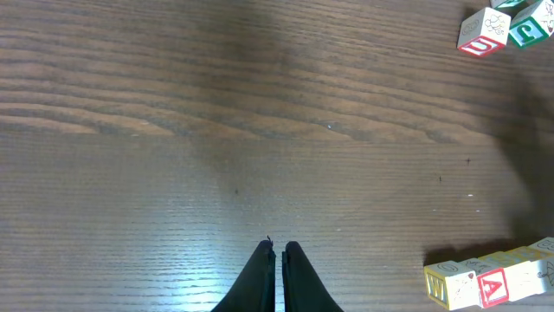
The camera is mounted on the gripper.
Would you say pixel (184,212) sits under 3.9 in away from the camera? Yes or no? No.
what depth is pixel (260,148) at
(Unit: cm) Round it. Somewhere near 25 cm.
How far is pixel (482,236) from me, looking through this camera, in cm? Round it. It's about 28 cm away.
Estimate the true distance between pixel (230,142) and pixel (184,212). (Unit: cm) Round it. ~7 cm
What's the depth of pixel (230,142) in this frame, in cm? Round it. I'd estimate 25 cm.
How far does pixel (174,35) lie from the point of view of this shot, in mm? Estimated at 244 mm.
